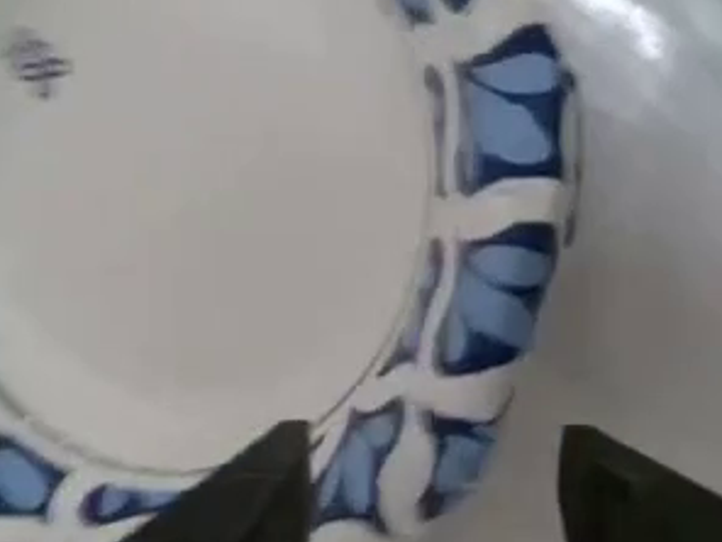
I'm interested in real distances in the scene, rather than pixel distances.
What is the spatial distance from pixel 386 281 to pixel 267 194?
0.031 metres

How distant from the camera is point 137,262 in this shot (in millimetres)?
177

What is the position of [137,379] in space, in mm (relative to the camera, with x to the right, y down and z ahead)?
(-51, 25, 178)

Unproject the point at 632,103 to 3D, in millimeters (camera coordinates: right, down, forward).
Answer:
(49, -30, 145)

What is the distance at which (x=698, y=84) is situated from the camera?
141mm

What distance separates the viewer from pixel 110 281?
17.9cm

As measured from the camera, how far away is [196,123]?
0.558 ft

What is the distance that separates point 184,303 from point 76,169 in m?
0.040

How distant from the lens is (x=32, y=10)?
179 mm

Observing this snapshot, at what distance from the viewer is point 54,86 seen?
0.179 meters

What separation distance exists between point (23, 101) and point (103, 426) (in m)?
0.076

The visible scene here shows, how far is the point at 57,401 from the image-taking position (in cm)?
18.2

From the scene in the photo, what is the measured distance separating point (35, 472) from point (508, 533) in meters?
0.105

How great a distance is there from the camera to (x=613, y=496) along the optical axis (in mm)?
84

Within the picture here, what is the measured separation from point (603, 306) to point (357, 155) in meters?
0.056

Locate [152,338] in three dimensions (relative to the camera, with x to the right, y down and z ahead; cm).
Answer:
(-4.7, 1.5, 17.6)

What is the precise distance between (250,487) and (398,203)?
0.085 meters

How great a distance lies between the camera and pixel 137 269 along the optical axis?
17.7 cm
